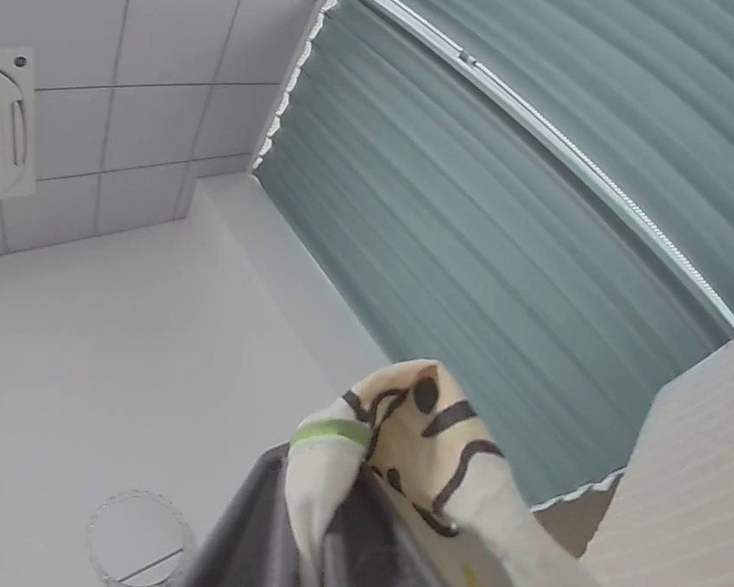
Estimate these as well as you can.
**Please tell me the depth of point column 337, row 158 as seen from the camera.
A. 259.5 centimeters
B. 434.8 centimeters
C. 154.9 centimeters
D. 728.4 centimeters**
A

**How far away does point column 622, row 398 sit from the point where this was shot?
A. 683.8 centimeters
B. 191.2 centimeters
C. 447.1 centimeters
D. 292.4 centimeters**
B

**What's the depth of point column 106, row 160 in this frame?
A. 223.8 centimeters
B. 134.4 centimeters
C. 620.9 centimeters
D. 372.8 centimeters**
A

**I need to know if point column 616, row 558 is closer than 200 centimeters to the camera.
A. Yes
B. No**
A

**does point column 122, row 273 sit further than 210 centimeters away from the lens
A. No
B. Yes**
B

